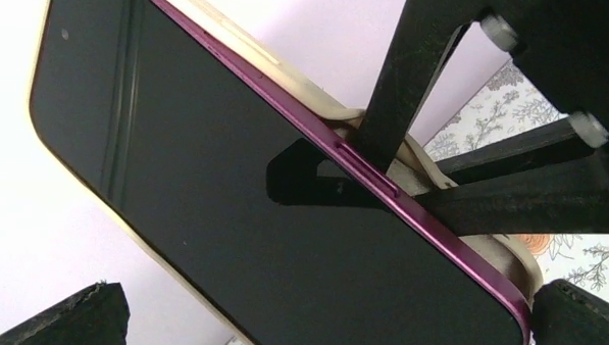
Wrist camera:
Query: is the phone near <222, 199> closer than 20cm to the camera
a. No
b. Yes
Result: b.
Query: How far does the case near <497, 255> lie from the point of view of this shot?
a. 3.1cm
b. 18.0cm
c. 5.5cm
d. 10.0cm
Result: d.
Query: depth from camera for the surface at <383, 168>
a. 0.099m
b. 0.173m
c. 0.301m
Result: a.
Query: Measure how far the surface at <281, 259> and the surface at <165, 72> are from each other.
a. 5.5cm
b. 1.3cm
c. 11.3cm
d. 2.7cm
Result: a.
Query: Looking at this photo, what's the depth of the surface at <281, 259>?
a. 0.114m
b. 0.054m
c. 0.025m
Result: a.
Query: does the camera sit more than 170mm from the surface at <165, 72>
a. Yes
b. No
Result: b.
